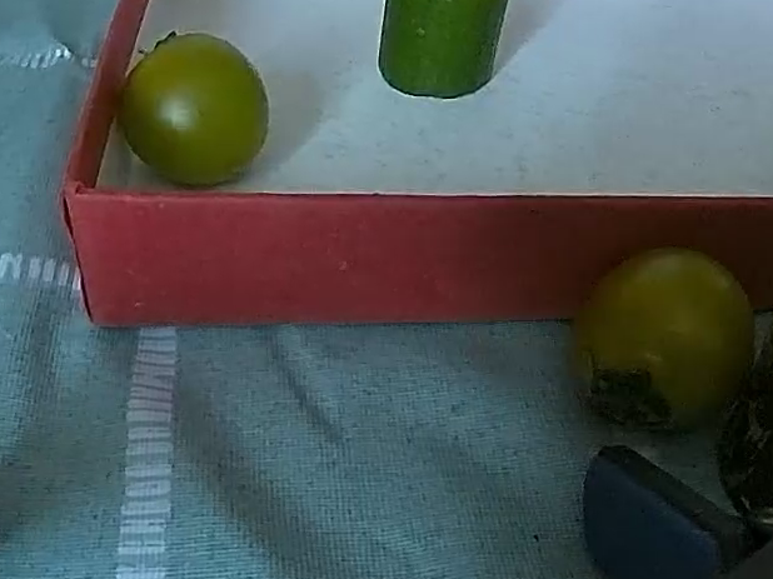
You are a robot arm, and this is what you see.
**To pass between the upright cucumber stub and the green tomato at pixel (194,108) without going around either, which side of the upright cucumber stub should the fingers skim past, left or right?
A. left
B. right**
A. left

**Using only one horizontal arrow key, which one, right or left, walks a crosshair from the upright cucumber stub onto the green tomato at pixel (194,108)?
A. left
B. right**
A. left

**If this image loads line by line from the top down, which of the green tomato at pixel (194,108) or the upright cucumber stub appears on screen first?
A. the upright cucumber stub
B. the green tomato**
A. the upright cucumber stub

